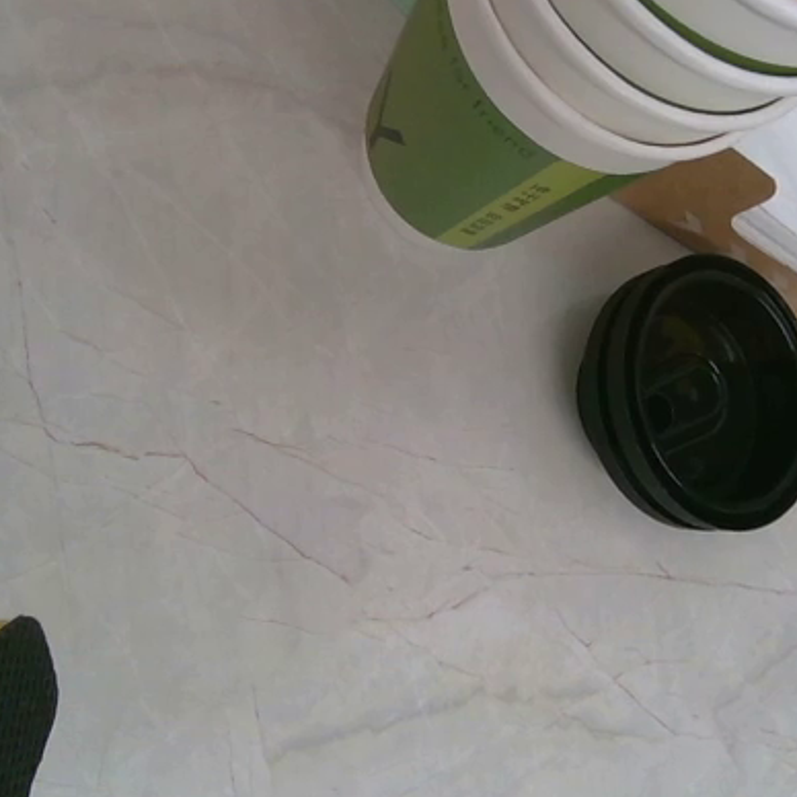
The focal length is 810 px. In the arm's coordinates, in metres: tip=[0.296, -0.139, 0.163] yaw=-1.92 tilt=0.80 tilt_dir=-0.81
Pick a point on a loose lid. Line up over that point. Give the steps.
Loose lid: pixel (701, 391)
Spot straight below the gripper: (224, 607)
Error right in the picture ≈ 0.151 m
Error up in the picture ≈ 0.068 m
Picture right, in the arm's axes = (cos(yaw), sin(yaw)) = (cos(-1.92), sin(-1.92)) = (-0.342, -0.940)
Picture up, in the arm's axes = (-sin(yaw), cos(yaw)) = (0.940, -0.342)
Move = error right × picture right + error up × picture up = 0.151 × (-0.342, -0.940) + 0.068 × (0.940, -0.342) = (0.012, -0.165) m
Target = tip + move = (0.296, -0.139) + (0.012, -0.165) = (0.308, -0.304) m
Length of the move = √(0.012² + (-0.165)²) = 0.165 m
Already lined up (within 0.02 m)? 0.165 ≥ 0.02, so no
